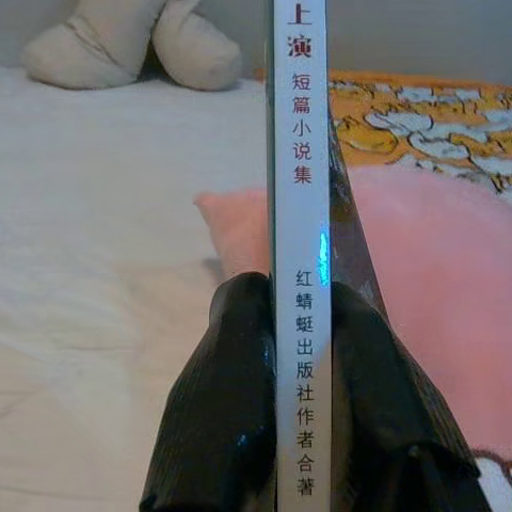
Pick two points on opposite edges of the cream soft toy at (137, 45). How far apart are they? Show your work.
Real span ≈ 44.8 cm
Endpoints: (28, 45), (237, 45)
Span in pixels = 237 − 28 = 209 px
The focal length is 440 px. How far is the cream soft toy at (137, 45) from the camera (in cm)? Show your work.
Depth = focal length × real span / span in pixels = 440 × 44.8 / 209 = 94.3 cm
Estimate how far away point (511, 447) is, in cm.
15.8
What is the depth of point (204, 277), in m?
0.43
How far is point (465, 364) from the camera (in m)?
0.19
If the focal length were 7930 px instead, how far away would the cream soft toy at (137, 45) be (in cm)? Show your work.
Depth = focal length × real span / span in pixels = 7930 × 44.8 / 209 = 1699.8 cm
